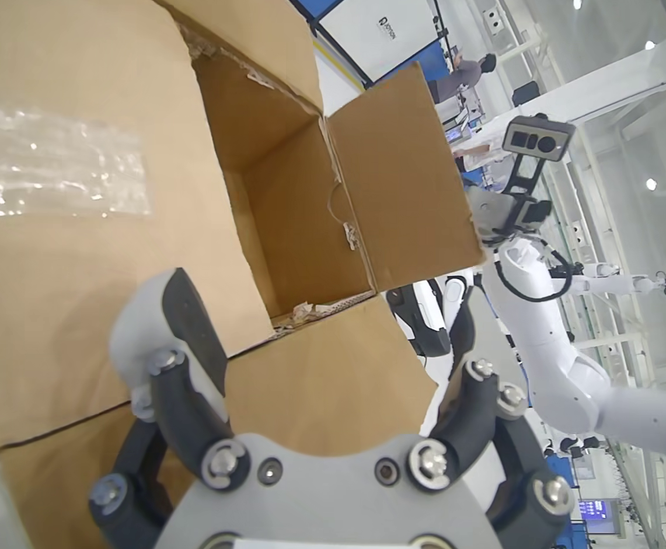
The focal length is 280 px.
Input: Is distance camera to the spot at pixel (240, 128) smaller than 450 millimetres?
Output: Yep.
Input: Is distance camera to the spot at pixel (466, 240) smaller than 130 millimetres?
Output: Nope.
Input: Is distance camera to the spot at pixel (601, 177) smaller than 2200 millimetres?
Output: Nope.
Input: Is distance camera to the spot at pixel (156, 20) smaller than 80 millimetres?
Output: Nope.
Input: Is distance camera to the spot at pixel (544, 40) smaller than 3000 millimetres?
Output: Nope.
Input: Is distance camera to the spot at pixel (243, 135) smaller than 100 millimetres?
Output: Nope.
